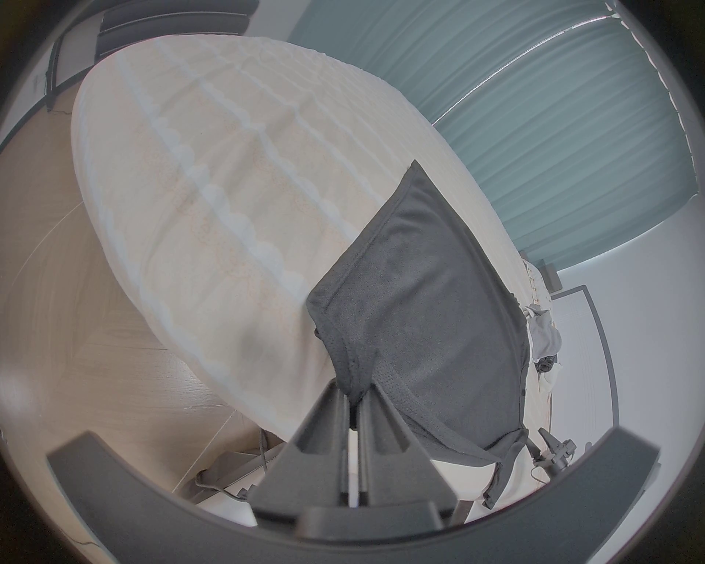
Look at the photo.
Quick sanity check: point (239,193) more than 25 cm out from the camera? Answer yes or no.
no

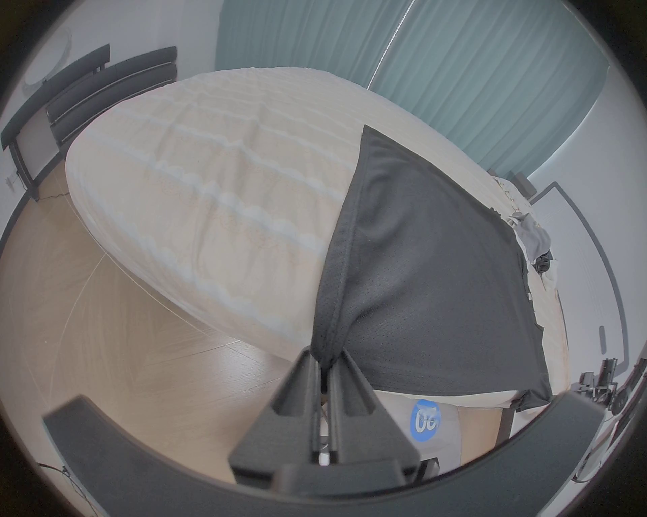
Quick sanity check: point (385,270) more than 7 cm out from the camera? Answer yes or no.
yes

